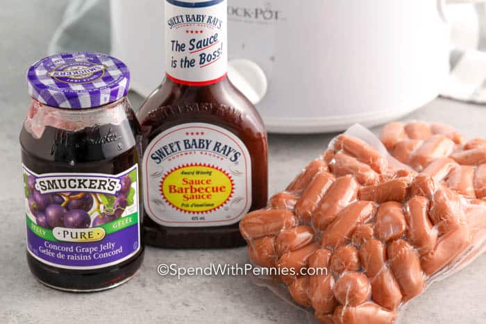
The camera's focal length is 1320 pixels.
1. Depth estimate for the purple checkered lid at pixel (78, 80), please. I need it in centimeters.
80 centimeters, roughly.
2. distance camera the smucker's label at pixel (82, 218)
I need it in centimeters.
The smucker's label at pixel (82, 218) sits about 82 centimeters away.
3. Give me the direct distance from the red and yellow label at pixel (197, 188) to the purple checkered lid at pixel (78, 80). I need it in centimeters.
About 12 centimeters, straight-line.
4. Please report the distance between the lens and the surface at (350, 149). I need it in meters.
Roughly 0.89 meters from the viewpoint.
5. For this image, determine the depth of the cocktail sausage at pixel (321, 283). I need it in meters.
0.81 meters, roughly.
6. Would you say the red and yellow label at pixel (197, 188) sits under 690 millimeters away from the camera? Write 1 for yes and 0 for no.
0
